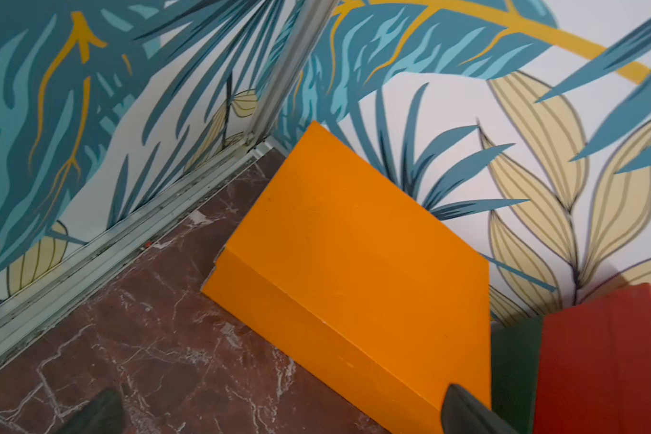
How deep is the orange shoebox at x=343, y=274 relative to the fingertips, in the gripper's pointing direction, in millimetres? 229 millimetres
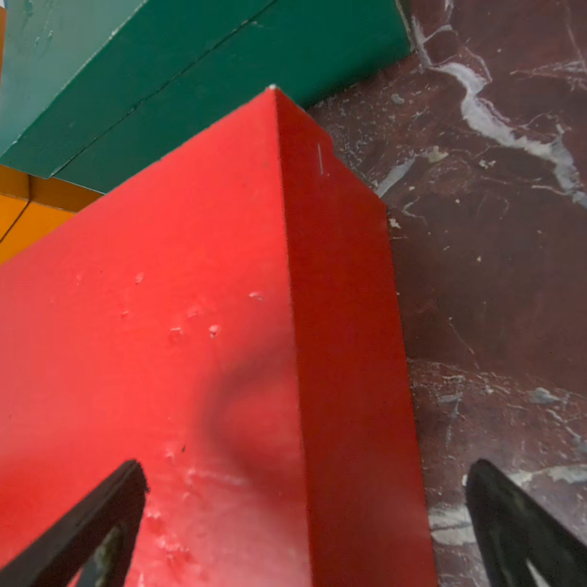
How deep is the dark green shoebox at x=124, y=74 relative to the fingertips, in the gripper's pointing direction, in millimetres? 181 millimetres
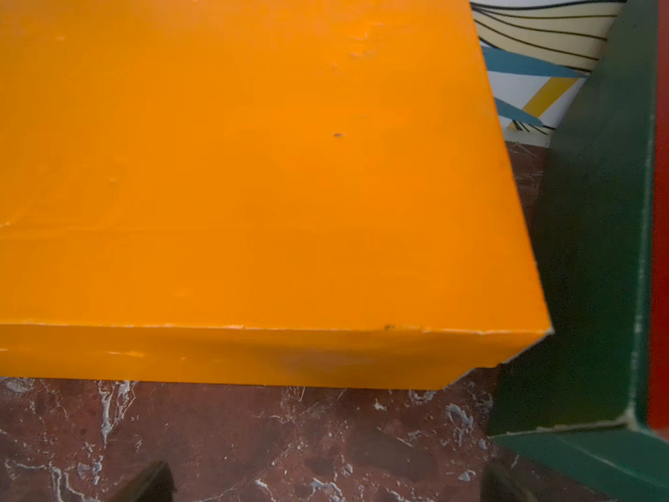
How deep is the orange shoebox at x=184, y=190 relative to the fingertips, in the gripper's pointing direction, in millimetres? 75 millimetres
